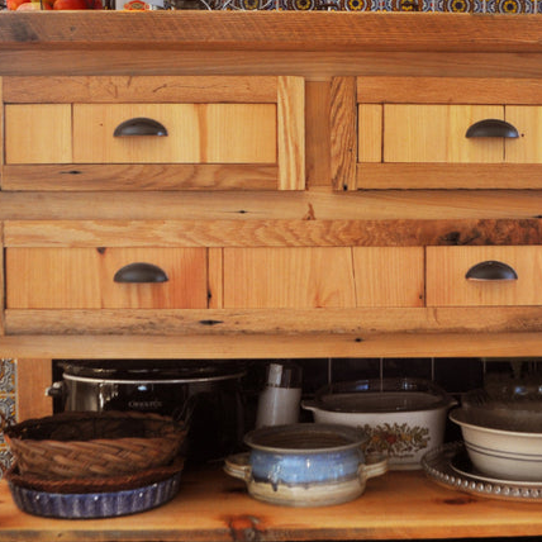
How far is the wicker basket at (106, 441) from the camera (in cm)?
110.2
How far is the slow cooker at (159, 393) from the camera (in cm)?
130.6
